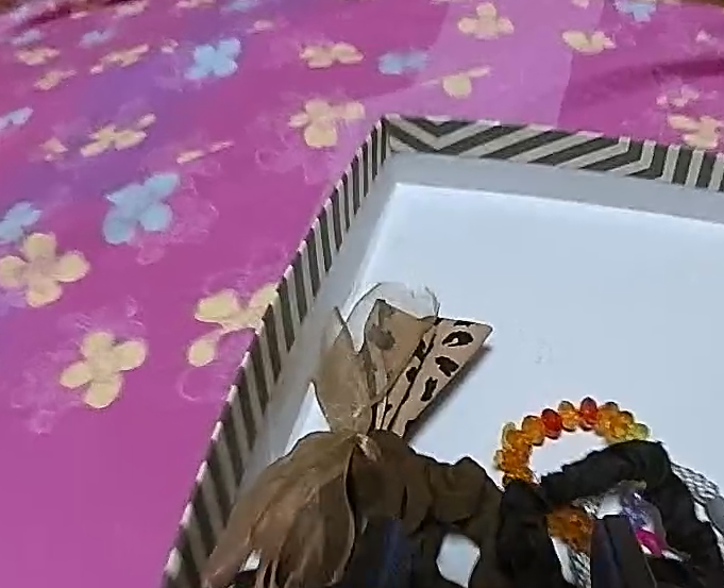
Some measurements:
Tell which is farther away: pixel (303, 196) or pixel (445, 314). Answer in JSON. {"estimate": "pixel (303, 196)"}
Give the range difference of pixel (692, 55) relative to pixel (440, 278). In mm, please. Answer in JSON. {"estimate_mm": 118}
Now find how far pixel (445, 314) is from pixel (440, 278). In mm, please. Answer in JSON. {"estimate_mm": 21}
